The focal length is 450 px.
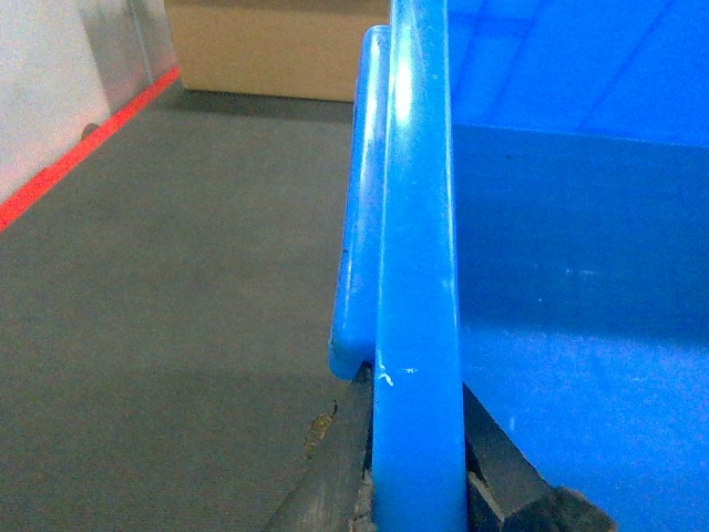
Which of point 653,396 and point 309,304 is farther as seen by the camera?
point 309,304

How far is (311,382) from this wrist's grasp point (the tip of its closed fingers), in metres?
0.328

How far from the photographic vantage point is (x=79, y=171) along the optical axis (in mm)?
714

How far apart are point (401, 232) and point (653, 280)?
0.259 meters

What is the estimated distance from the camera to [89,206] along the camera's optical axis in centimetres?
63.6

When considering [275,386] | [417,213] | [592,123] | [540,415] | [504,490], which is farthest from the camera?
[275,386]

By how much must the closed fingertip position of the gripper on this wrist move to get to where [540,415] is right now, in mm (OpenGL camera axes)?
(83, -51, -132)

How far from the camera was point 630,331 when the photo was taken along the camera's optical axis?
263 millimetres

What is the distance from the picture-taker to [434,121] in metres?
0.103

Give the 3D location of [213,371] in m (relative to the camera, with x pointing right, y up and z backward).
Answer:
(-0.142, -0.092, -0.418)

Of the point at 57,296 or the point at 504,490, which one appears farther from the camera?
the point at 57,296

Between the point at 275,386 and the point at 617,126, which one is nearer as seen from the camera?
the point at 617,126

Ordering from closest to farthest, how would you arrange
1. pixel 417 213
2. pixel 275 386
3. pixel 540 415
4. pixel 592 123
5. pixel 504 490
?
pixel 504 490 → pixel 417 213 → pixel 540 415 → pixel 592 123 → pixel 275 386

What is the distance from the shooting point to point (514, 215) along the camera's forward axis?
0.948 feet

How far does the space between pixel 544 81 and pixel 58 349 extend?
0.479 metres

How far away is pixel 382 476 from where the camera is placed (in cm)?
6.7

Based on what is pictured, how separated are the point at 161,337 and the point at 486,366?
341mm

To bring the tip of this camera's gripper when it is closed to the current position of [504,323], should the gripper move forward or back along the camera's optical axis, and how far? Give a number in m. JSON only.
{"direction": "forward", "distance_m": 0.160}

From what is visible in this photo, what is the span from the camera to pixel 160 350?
0.435m

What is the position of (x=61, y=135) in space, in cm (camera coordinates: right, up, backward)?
(-52.6, 24.1, -77.0)

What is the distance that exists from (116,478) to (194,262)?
10.61 inches

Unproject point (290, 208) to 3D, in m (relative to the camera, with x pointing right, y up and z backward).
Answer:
(-0.107, 0.095, -0.650)

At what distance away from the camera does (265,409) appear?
0.389 metres

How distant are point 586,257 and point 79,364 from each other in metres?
0.444

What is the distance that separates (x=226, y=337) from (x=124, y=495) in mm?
164

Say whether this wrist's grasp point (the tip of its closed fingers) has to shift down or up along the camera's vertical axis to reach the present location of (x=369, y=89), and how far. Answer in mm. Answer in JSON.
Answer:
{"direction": "up", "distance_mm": 71}

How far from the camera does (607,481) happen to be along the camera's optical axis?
0.714ft
